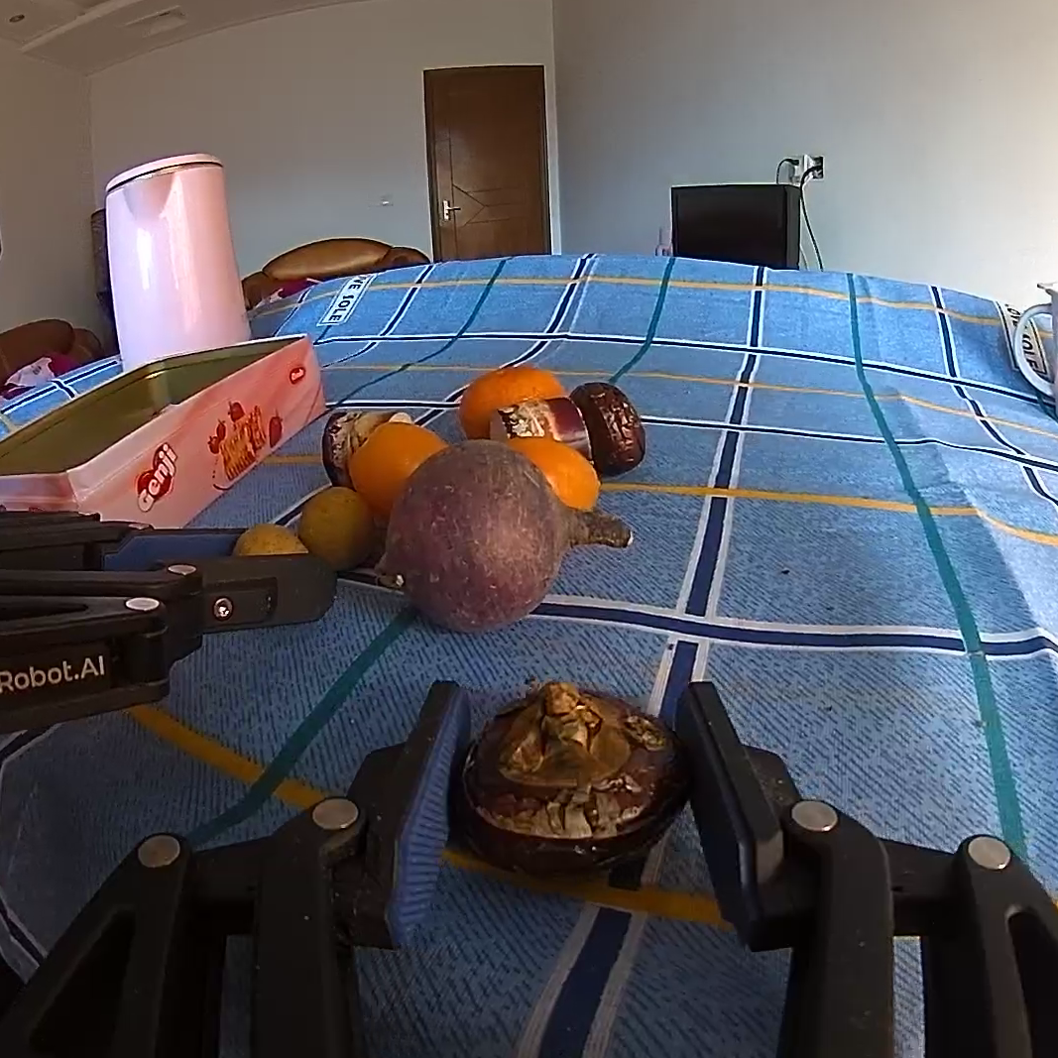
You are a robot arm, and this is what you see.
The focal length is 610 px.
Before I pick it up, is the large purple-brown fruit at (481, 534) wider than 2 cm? Yes
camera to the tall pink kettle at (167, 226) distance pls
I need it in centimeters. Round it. Close to 39 cm.
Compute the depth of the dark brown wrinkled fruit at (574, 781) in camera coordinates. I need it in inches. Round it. I'd estimate 4 in.
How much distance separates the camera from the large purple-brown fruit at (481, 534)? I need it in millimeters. That's 138 mm.
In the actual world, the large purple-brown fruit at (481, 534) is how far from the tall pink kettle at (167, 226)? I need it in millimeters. Roughly 490 mm in a straight line.
